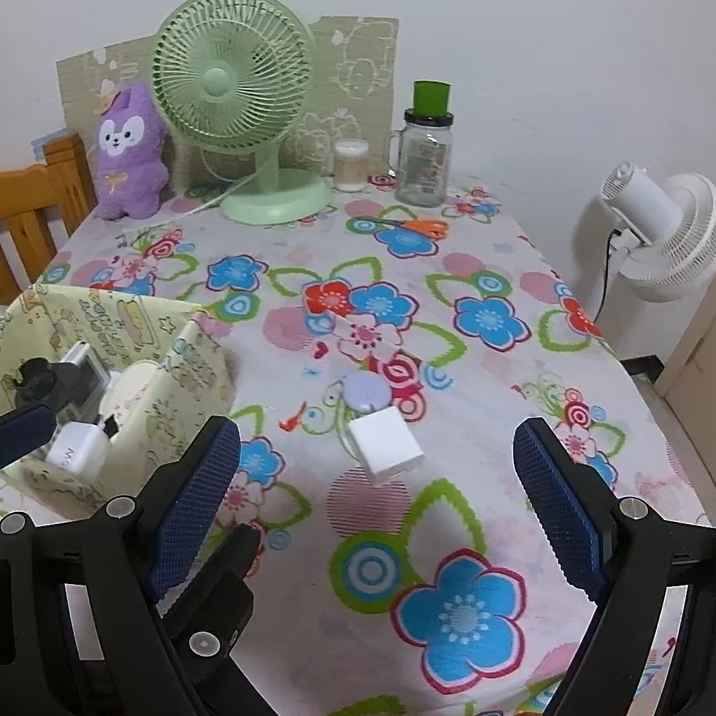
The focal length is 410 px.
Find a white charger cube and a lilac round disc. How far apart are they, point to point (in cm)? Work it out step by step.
White charger cube: at (384, 445), depth ≈ 27.0 cm
Lilac round disc: at (367, 391), depth ≈ 32.4 cm
Gap in the image plane ≈ 3.0 cm
Depth gap = 32.4 − 27.0 = 5.4 cm
Straight-line distance = √(gap in the image plane² + depth gap²) = √(3.0² + 5.4²) = 6.2 cm
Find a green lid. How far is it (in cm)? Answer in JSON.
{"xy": [431, 99], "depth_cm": 50.8}
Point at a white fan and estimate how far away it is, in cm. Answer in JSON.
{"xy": [667, 231], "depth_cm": 62.3}
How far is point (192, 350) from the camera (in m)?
0.24
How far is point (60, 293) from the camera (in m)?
0.27
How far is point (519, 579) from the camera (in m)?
0.21
